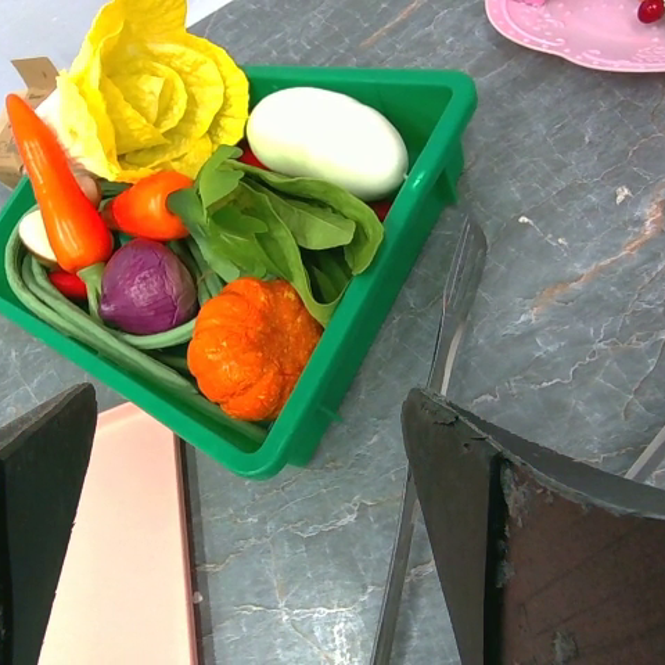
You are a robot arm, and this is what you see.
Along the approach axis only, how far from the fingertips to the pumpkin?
The forward offset of the pumpkin from the gripper's fingertips along the tool axis is 9.3 cm.
